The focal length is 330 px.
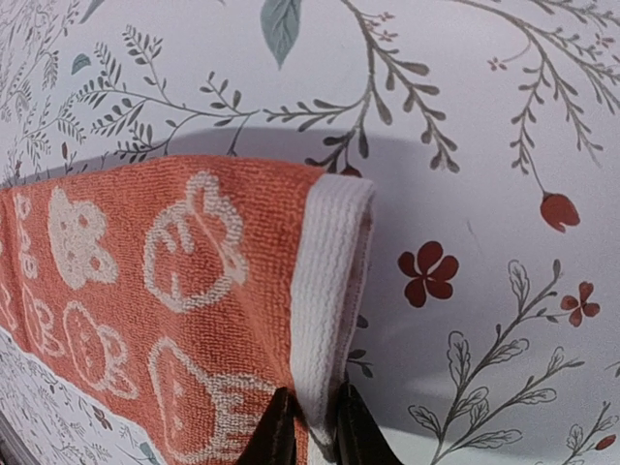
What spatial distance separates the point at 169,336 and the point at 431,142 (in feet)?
0.352

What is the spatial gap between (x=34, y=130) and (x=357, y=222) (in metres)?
0.217

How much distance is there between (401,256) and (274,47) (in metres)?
0.073

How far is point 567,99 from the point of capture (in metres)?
0.064

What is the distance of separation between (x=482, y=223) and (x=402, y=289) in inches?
1.08

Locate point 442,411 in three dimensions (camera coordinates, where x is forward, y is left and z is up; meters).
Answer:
(0.083, -0.039, -0.054)

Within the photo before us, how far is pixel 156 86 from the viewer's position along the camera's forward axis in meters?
0.110

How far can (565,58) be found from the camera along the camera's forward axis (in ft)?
0.204

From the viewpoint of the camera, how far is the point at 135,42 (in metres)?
0.114

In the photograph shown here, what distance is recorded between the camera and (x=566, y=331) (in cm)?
6.9

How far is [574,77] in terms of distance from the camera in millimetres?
62

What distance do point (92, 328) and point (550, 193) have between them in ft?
0.628

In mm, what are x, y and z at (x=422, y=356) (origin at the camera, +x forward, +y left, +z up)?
(84, -31, -35)

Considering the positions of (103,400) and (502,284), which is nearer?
(502,284)

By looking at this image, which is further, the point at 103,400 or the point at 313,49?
the point at 103,400

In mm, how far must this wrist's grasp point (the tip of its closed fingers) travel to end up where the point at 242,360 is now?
26

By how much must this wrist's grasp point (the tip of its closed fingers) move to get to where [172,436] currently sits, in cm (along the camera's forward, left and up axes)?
(2.2, 6.1, -3.7)

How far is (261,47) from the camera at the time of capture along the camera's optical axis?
93mm

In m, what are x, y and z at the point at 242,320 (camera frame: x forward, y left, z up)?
(0.095, 0.021, -0.027)

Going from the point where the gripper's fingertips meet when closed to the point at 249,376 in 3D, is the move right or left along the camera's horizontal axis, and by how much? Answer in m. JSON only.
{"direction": "left", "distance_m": 0.021}

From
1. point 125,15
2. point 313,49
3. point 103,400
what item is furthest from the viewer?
point 103,400

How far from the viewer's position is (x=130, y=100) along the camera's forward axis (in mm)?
116

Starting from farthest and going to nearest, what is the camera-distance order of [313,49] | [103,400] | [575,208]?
1. [103,400]
2. [313,49]
3. [575,208]

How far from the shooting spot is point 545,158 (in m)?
0.068

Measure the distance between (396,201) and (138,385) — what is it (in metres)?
0.136

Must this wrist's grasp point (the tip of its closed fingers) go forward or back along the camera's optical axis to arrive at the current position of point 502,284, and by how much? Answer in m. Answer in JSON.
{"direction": "back", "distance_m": 0.018}

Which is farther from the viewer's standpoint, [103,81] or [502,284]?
[103,81]
